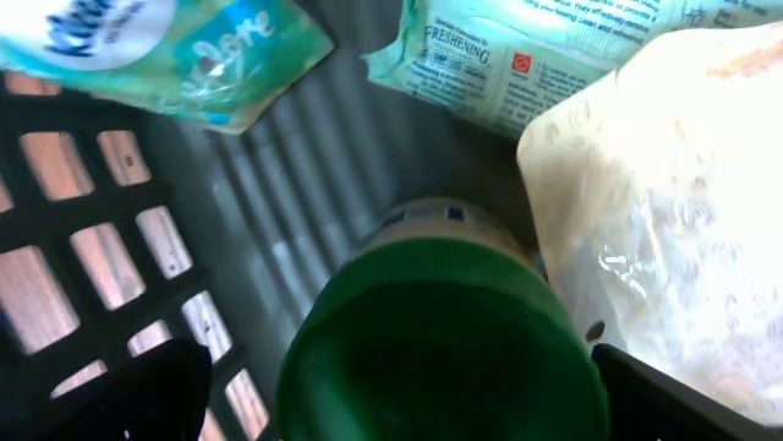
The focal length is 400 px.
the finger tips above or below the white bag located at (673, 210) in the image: below
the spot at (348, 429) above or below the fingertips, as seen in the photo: below
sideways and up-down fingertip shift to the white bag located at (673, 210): right: 7.2 centimetres, up: 3.1 centimetres
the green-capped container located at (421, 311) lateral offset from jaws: right: 0.6 centimetres
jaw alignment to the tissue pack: left: 5.7 centimetres, up: 6.9 centimetres
